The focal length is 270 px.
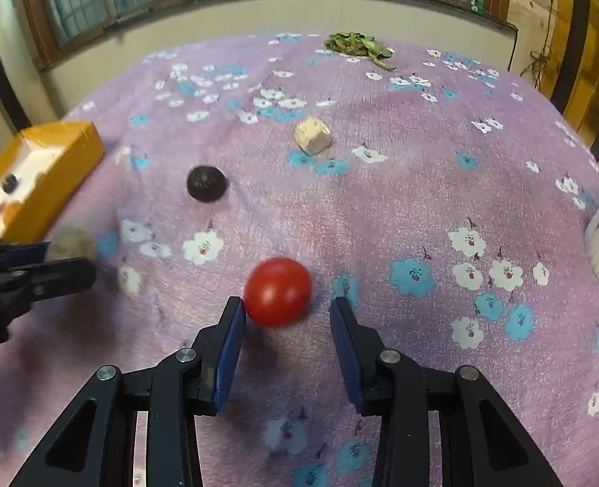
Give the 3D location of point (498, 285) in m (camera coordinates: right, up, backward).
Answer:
(0.118, -0.026, -0.129)

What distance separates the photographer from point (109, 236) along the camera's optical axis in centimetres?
15.9

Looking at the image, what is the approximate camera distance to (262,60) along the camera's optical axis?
0.338 metres

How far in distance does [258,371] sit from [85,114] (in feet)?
1.521

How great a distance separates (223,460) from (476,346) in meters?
0.132

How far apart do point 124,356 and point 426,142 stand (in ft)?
0.867

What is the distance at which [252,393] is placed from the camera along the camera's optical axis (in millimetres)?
107

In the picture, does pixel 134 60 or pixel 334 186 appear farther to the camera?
pixel 134 60

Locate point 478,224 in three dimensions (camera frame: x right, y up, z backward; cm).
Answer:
(12.1, 1.2, -15.4)

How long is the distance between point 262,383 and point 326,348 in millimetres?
33

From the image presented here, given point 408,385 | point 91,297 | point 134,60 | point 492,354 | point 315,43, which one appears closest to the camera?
point 408,385

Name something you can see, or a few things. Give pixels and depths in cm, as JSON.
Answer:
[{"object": "red tomato", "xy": [278, 291], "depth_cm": 11.1}]

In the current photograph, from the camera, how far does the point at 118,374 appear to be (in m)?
0.062

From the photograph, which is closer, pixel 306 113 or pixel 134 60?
pixel 306 113

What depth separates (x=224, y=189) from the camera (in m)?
0.172

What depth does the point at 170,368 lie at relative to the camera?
0.225ft

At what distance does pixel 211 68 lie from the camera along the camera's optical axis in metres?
0.334

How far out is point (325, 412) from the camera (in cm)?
10.1
